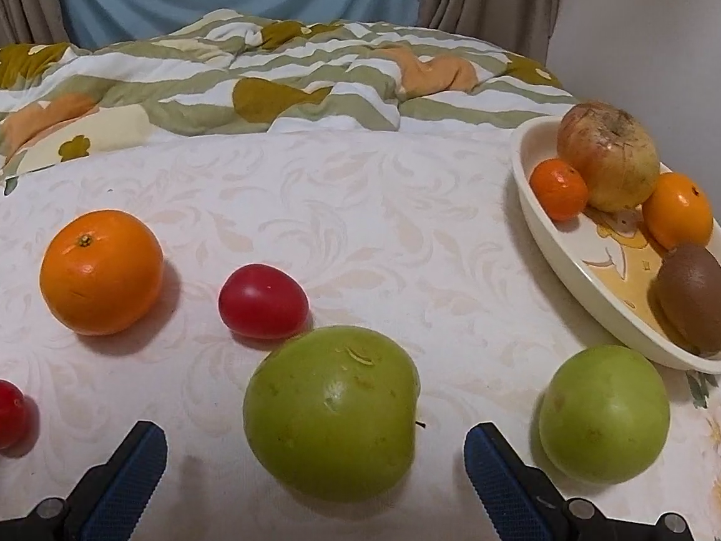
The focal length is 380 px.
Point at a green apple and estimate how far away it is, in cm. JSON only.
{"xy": [331, 402], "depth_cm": 9.4}
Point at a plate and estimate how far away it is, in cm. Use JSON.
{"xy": [605, 258], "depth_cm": 17.0}
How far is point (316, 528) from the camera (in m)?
0.119
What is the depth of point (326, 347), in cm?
10.4
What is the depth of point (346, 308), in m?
0.164
